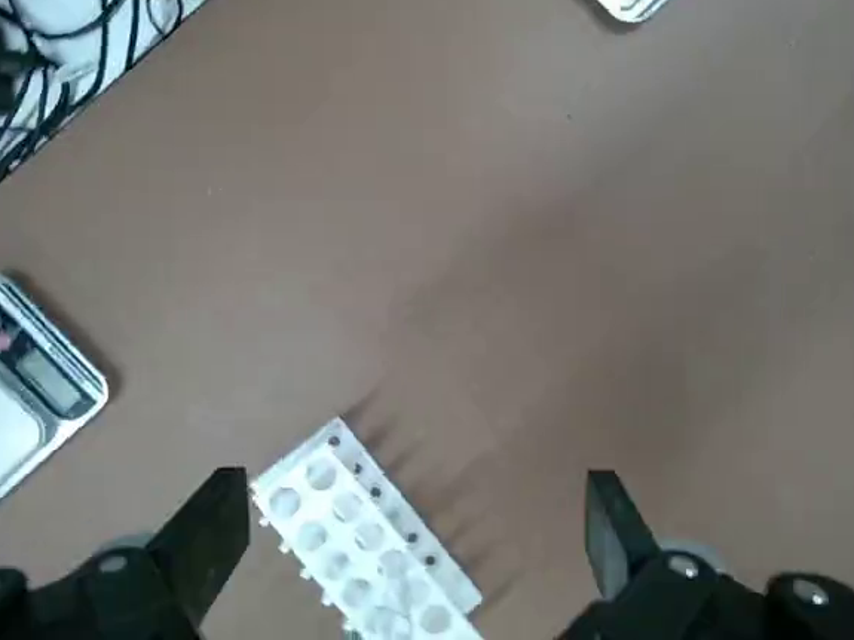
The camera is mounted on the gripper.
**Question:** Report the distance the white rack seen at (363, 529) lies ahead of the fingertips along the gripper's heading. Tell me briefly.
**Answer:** The approach-axis offset between the TCP and the white rack seen at (363, 529) is 26.7 cm.

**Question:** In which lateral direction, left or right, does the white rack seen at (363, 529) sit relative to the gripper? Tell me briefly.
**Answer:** From the hand's current position, the white rack seen at (363, 529) is to the left.

